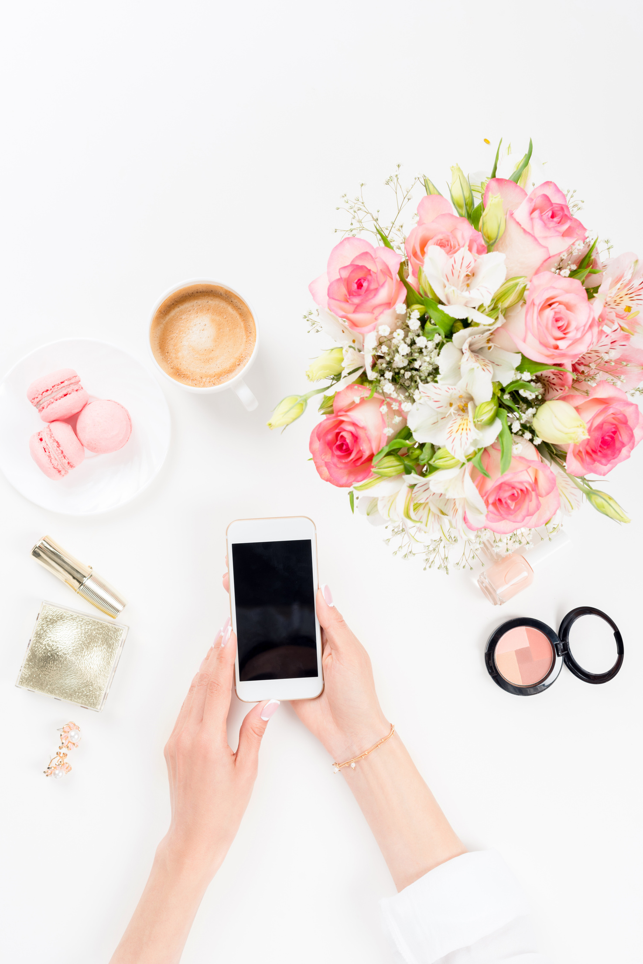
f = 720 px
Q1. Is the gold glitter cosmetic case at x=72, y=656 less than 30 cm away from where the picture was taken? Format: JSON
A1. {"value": false}

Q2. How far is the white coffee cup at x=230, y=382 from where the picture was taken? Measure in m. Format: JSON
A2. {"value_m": 0.512}

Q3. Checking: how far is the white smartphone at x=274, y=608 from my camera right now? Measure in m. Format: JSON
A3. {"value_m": 0.550}

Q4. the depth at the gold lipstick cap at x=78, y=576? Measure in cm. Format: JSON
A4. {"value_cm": 55.4}

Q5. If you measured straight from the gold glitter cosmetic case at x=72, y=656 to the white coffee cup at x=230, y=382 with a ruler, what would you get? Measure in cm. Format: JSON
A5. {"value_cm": 24.8}

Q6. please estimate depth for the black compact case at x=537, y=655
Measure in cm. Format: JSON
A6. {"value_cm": 57.6}

